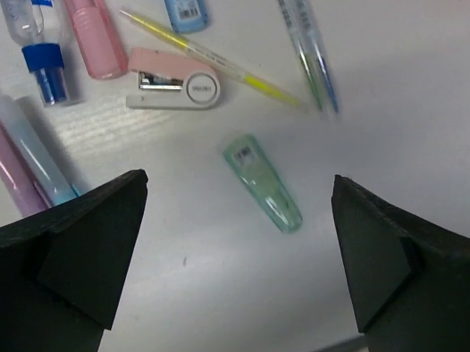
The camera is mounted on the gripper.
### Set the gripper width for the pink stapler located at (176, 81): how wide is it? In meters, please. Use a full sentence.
Measured across, the pink stapler located at (176, 81) comes to 0.037 m.

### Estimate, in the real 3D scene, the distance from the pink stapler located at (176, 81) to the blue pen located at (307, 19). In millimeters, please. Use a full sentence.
The real-world distance between the pink stapler located at (176, 81) and the blue pen located at (307, 19) is approximately 112 mm.

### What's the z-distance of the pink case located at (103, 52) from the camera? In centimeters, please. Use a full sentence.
The estimated depth of the pink case located at (103, 52) from the camera is 24.1 cm.

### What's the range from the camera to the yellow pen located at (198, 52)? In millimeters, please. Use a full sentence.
In this image, the depth of the yellow pen located at (198, 52) is roughly 254 mm.

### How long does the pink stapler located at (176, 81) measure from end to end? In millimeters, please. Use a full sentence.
Tip to tip, the pink stapler located at (176, 81) measures about 54 mm.

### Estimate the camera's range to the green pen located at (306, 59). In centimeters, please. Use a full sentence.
From the lens, the green pen located at (306, 59) is about 27.1 cm away.

